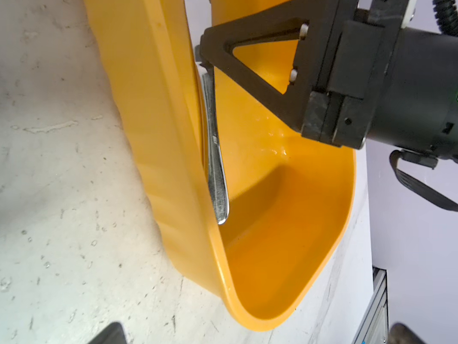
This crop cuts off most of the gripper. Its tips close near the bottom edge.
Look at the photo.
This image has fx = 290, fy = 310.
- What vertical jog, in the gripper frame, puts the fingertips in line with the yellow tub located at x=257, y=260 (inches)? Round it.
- Down by 2 inches
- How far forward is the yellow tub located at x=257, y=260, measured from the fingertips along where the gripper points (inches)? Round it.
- About 4 inches
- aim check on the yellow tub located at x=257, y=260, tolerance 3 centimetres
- Nope
